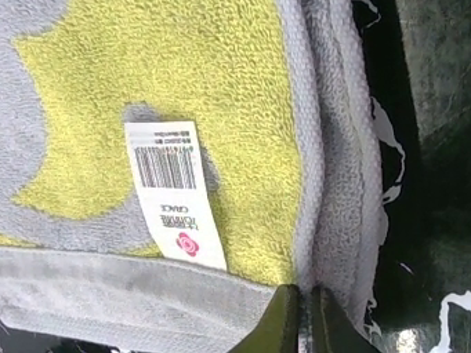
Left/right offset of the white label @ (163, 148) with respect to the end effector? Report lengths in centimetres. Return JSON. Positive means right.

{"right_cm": -4.3}

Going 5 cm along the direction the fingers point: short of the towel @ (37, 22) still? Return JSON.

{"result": true}

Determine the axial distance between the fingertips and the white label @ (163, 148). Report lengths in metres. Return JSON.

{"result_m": 0.044}

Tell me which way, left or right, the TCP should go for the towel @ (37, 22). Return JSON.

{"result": "left"}

